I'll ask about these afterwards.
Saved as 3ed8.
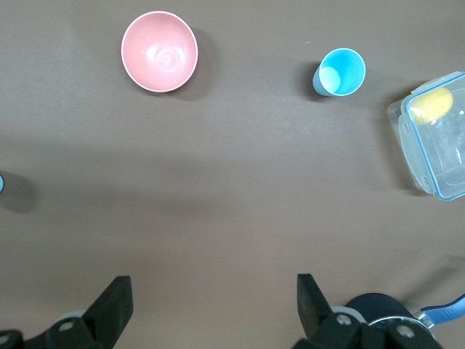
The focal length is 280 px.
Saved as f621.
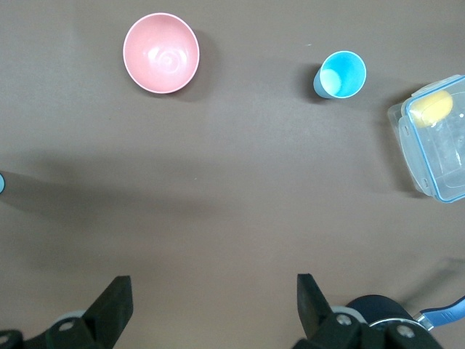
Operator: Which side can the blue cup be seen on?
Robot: Right.
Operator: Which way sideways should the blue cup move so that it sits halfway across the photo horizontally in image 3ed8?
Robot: Left.
